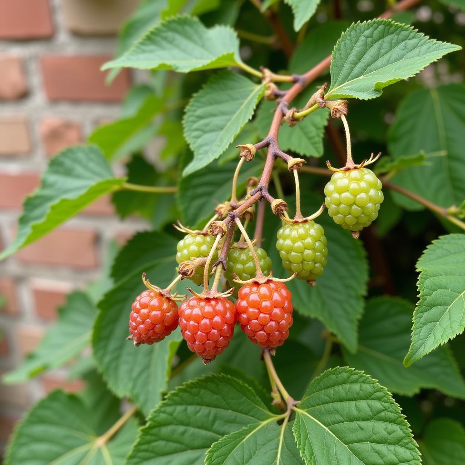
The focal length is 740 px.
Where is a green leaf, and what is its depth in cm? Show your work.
Position in the image: (114, 320)
Opposite edges: (130, 397), (142, 232)
Size in the image = √((142 − 130)² + (397 − 232)²) = 165 px
Physical size ≈ 7.2 cm
Depth = focal length × physical size ÷ size in the image = 740 × 7.2 ÷ 165 = 32.3 cm
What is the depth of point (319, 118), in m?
0.293
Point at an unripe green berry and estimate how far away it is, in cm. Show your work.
Position in the image: (353, 198)
Opposite edges: (347, 229), (360, 168)
Size in the image = √((360 − 347)² + (229 − 168)²) = 62 px
Physical size ≈ 2.0 cm
Depth = focal length × physical size ÷ size in the image = 740 × 2.0 ÷ 62 = 23.9 cm
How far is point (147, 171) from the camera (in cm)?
45.5
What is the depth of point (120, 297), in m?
0.329
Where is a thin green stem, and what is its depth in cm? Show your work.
Position in the image: (249, 246)
Opposite edges: (237, 217), (262, 275)
Size in the image = √((262 − 237)² + (275 − 217)²) = 63 px
Physical size ≈ 2.1 cm
Depth = focal length × physical size ÷ size in the image = 740 × 2.1 ÷ 63 = 24.7 cm
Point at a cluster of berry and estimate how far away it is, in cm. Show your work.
Position in the image: (253, 272)
Opposite edges: (136, 345), (379, 187)
Size in the image = √((379 − 136)² + (345 − 187)²) = 290 px
Physical size ≈ 9.6 cm
Depth = focal length × physical size ÷ size in the image = 740 × 9.6 ÷ 290 = 24.5 cm
